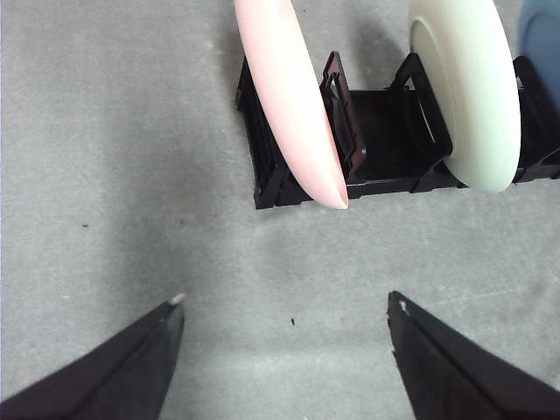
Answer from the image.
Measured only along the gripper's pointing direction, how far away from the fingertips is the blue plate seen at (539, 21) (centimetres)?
29.6 centimetres

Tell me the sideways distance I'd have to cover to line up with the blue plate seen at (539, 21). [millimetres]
Right 230 millimetres

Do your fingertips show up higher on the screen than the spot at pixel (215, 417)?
Yes

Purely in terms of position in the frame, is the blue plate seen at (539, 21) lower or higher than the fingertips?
Higher

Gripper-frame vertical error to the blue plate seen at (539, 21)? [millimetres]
Up 106 millimetres

